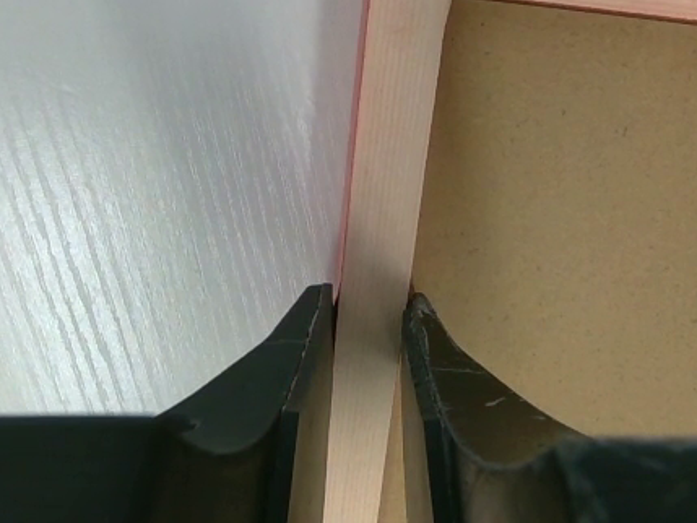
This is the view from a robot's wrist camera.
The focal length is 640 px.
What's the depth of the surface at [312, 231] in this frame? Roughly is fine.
The camera is 0.15 meters from the surface at [312, 231].
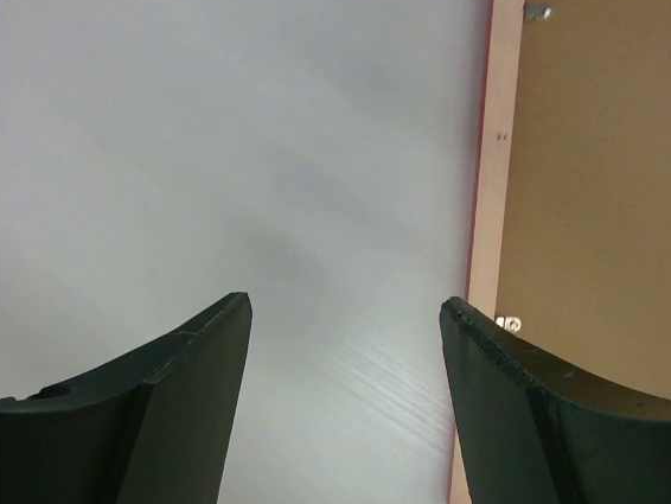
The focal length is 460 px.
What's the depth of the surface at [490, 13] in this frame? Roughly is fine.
The camera is 0.25 meters from the surface at [490, 13].
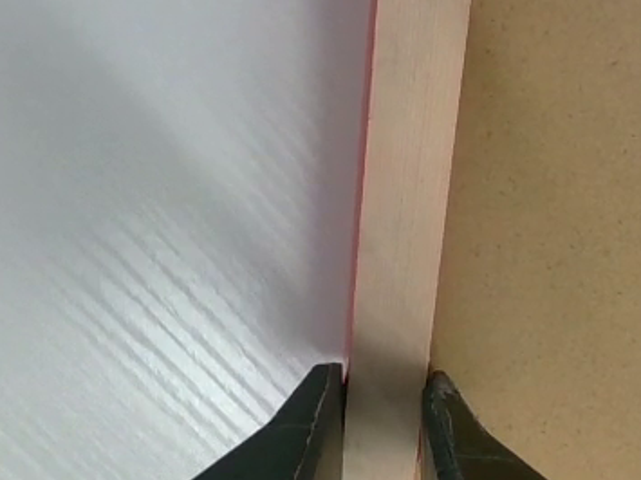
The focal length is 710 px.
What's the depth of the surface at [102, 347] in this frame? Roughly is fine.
The camera is 0.15 meters from the surface at [102, 347].
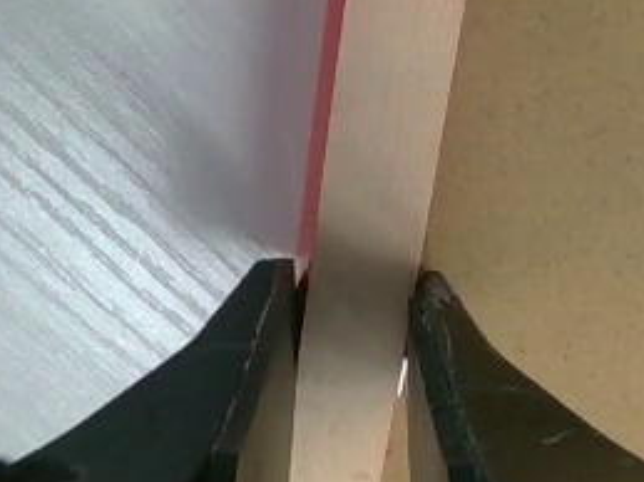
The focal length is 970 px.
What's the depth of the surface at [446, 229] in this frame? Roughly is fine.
The camera is 0.15 meters from the surface at [446, 229].
